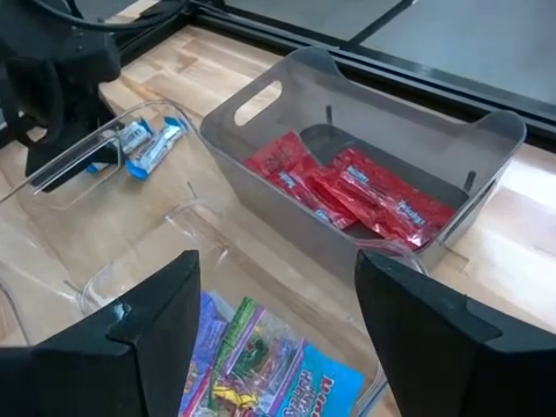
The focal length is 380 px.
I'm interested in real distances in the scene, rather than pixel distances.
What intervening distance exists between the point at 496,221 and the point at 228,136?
0.219m

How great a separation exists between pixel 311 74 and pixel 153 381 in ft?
1.059

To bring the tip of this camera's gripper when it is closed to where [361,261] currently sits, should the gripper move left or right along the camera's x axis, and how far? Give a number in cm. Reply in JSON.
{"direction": "right", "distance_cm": 2.0}

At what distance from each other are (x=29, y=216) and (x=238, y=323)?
290 mm

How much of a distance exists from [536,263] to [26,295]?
41.0 centimetres

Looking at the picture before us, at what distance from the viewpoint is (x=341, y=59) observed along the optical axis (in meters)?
0.425

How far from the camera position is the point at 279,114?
0.355 metres

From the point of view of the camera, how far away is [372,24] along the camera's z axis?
6.590ft

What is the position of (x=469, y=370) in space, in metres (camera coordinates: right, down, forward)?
(0.032, 0.027, 0.064)

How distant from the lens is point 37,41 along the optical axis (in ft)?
0.788

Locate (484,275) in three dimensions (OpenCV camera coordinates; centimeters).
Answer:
(14.2, 4.6, 26.9)

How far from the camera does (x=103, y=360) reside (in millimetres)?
46

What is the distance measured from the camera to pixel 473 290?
264mm

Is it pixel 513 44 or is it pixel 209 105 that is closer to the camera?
pixel 209 105

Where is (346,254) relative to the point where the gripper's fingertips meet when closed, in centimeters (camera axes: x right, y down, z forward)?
(3.7, 0.9, 11.8)

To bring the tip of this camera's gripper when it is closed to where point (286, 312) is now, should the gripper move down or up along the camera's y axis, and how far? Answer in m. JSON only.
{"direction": "down", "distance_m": 0.058}

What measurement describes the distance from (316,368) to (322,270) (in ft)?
0.254

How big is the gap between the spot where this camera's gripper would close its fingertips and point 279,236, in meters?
0.206

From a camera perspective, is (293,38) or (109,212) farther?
(293,38)

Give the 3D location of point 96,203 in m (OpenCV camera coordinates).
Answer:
(-0.189, -0.005, 0.380)

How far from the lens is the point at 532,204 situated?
29.4 cm

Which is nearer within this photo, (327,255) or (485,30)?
(327,255)

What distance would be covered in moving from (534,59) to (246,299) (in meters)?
1.885

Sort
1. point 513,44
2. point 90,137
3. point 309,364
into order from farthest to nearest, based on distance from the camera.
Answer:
point 513,44 → point 90,137 → point 309,364

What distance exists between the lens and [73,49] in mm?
299

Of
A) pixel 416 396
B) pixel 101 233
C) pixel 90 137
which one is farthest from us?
pixel 101 233

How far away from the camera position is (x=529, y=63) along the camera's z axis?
162.5 cm
